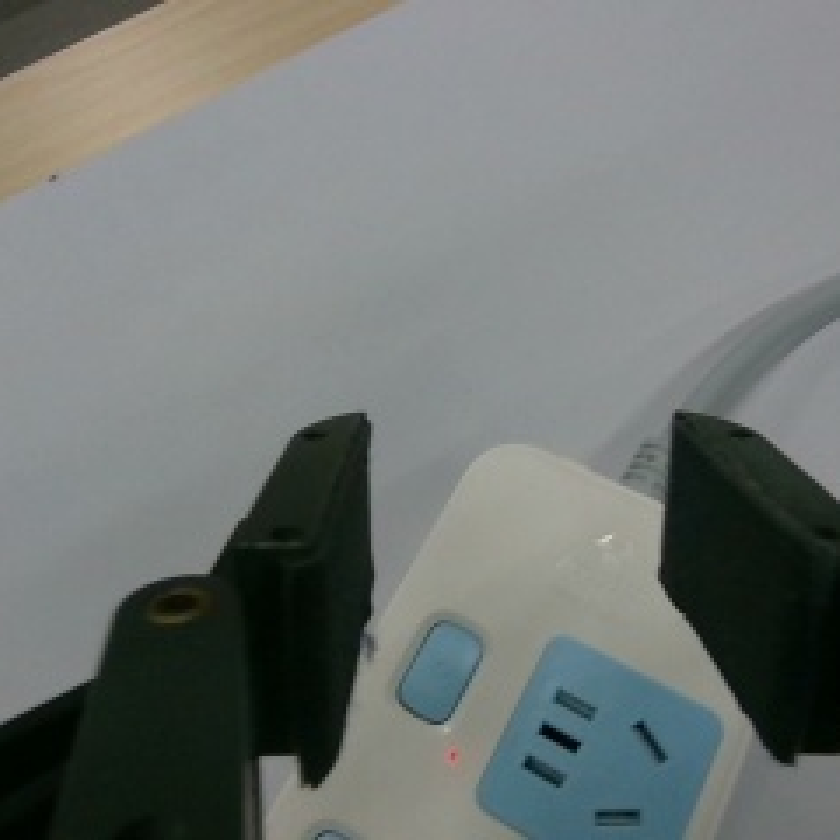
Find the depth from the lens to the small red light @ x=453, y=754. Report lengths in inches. about 5.4 inches
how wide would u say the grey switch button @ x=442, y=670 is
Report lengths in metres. about 0.011 metres
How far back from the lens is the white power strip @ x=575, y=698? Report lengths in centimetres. about 14.0 centimetres
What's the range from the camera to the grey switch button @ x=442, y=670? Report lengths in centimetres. about 14.3 centimetres
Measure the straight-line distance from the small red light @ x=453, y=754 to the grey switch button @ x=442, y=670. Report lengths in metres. about 0.015 metres
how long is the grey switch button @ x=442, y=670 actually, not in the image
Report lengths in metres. about 0.018 metres
